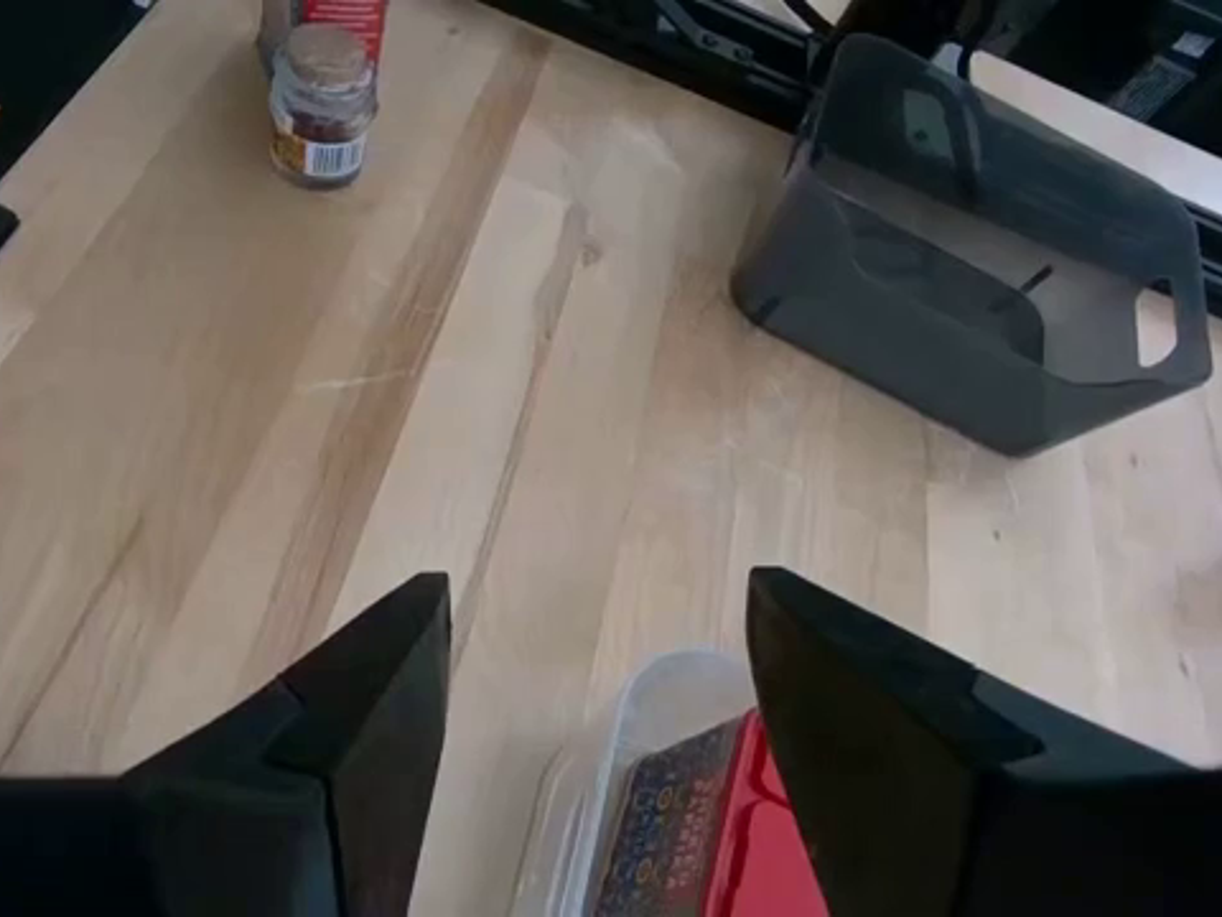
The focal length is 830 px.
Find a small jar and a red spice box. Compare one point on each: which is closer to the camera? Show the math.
Small jar: at (322, 90), depth: about 32.4 cm
Red spice box: at (706, 852), depth: about 21.4 cm
Comparison: 21.4 < 32.4
Closer to the camera: red spice box
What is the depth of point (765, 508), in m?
0.35
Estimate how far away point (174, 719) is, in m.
0.25
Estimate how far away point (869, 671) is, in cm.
7.6
